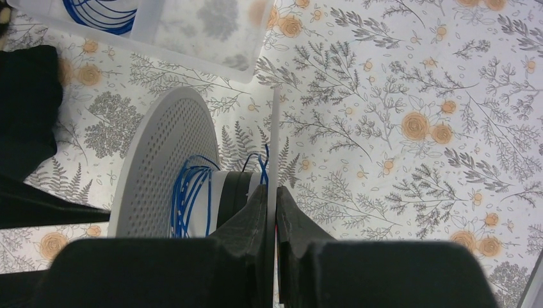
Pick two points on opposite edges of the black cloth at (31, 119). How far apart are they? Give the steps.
Physical size ≈ 15.9 cm
Endpoints: (31, 48), (31, 172)
Size in the image = 172 − 48 = 124 px
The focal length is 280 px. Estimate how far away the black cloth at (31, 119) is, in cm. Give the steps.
Distance from the camera = focal length × physical size / size in the image = 280 × 15.9 / 124 = 35.9 cm
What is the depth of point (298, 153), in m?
0.39
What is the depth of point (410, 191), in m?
0.39
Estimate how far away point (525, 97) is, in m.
0.39
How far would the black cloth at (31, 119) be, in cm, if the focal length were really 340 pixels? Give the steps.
Distance from the camera = focal length × physical size / size in the image = 340 × 15.9 / 124 = 43.6 cm
